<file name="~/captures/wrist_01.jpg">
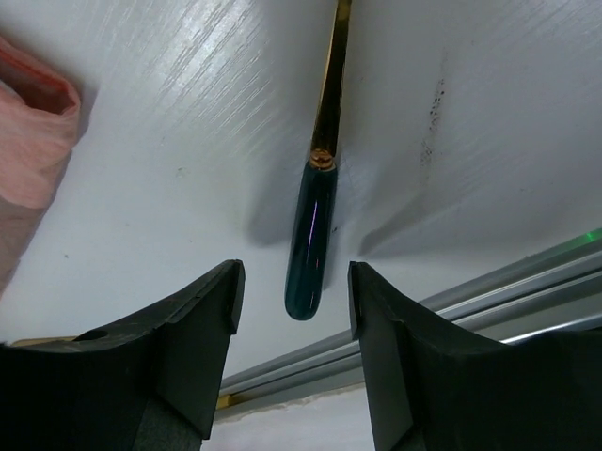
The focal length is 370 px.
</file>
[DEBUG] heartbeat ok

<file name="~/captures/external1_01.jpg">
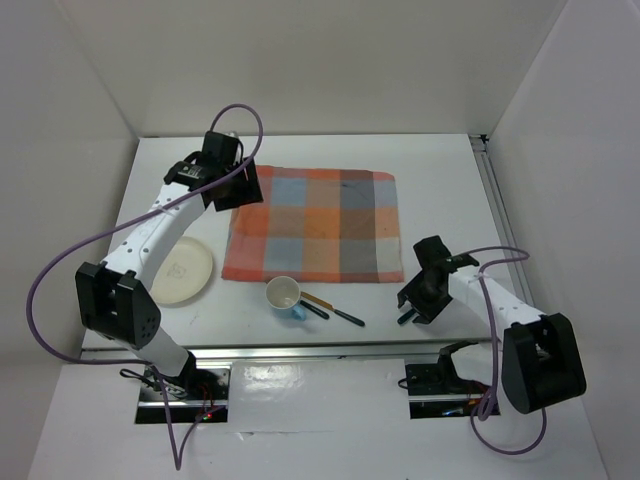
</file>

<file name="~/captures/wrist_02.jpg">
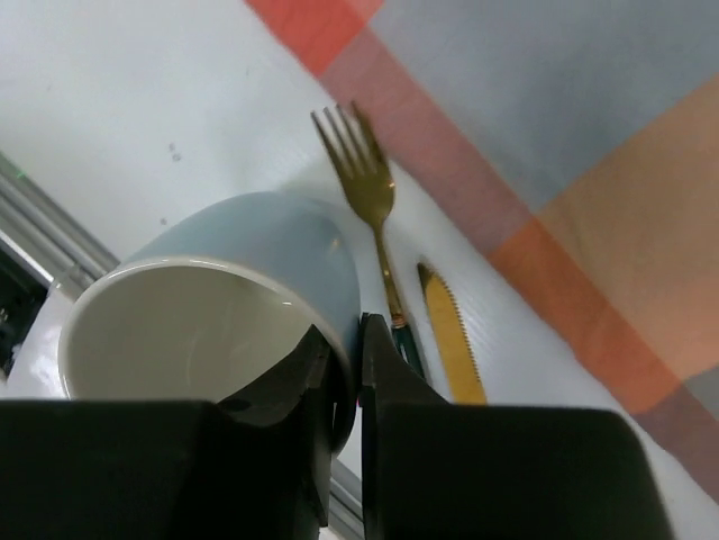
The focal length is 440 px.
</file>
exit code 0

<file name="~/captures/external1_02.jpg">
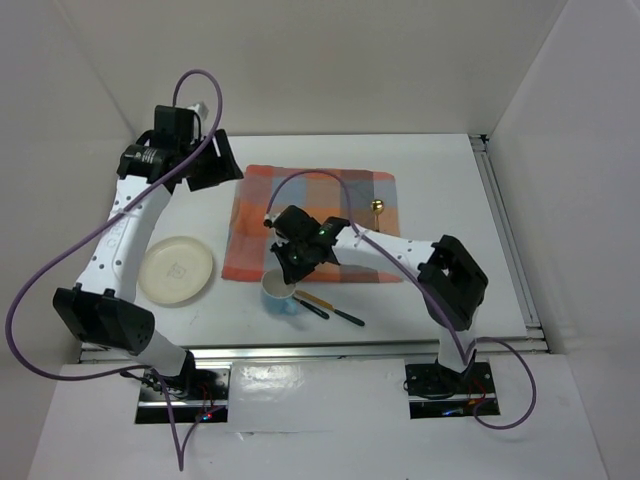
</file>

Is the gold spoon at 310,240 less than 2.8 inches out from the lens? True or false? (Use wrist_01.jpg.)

False.

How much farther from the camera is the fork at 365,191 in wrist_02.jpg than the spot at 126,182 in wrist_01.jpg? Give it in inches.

2.3

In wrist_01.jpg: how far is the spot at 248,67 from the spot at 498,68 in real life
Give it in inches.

2.6

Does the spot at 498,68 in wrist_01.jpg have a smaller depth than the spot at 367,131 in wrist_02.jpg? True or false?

True.

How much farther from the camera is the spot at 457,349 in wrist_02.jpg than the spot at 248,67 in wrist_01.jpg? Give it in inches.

4.6

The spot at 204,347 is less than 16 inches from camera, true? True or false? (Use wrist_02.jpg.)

True.

